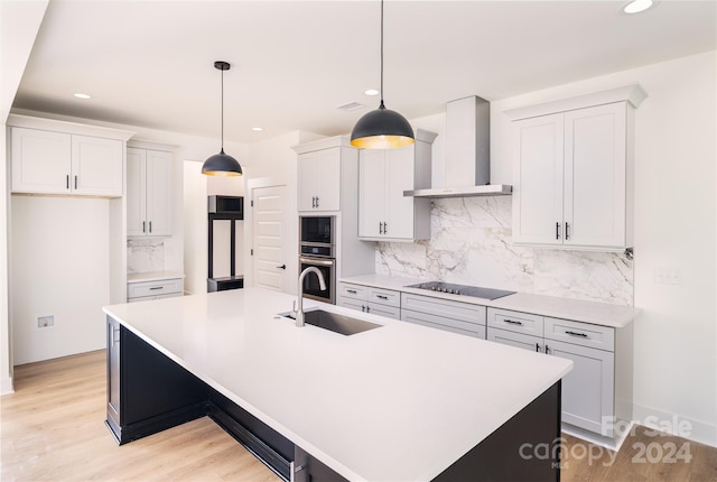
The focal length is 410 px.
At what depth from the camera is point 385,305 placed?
4.00 m

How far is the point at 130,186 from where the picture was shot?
15.3 feet

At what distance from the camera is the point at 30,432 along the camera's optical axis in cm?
285

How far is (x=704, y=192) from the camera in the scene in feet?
9.10

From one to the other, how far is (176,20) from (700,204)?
3549 millimetres

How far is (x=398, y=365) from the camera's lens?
5.57 ft

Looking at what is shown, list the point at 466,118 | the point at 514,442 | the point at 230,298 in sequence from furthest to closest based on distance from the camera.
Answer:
1. the point at 466,118
2. the point at 230,298
3. the point at 514,442

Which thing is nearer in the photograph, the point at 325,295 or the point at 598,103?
the point at 598,103

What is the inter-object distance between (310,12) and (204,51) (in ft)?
2.99

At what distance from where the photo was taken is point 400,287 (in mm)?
3881

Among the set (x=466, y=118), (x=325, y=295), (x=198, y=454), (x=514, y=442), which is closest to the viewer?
(x=514, y=442)

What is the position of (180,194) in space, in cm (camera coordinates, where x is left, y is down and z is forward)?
(228, -60, 524)

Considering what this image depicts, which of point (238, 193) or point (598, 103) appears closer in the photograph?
point (598, 103)

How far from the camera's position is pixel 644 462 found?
258 centimetres

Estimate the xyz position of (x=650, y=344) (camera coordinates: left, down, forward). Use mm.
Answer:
(-2156, 765, 3014)

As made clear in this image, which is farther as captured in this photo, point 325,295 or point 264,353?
point 325,295

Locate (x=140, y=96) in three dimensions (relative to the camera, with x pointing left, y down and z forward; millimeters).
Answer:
(1999, -1321, 3744)

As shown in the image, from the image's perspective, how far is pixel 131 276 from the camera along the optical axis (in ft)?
15.5

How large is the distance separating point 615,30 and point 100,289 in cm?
533

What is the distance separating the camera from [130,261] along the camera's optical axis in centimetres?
489

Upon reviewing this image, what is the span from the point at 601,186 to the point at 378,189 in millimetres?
2166

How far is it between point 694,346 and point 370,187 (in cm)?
308

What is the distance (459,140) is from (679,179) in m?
1.66
